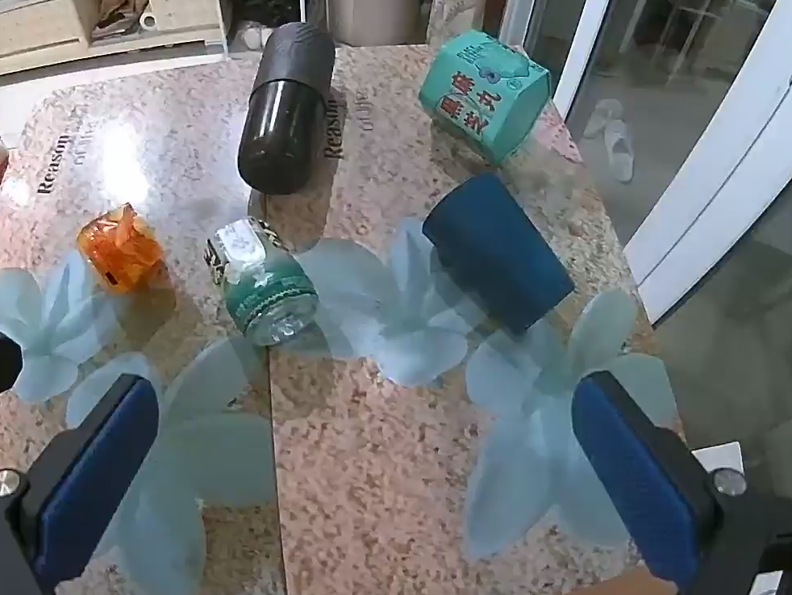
Q1. To slide the green-labelled bottle at (267,283) toward the dark blue cup, which way do I push it, right or left, from the camera's view?
A1. right

Q2. Which side of the frame, left or right, would you cut away to lose the teal pack while keeping the green-labelled bottle at (267,283)?
A2. right

Q3. If the dark blue cup is going to bump into the black cylinder at (283,114) by moving sideways, it has to move which way in the picture, left or right?
A3. left

Q4. Putting the teal pack and the black cylinder at (283,114) in a lunchbox without changing their sideways order in the image, on which side does the teal pack end up: right or left?
A4. right

